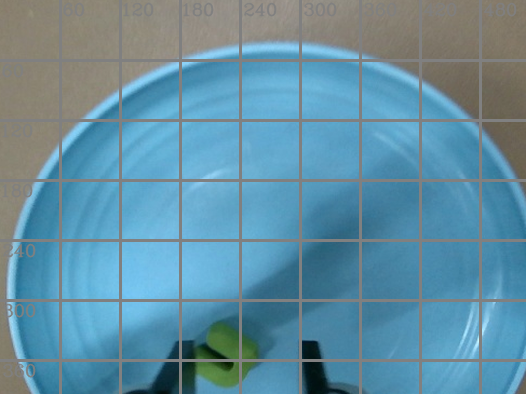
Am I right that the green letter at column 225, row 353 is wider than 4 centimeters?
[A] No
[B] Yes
A

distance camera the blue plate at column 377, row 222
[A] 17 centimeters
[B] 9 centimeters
A

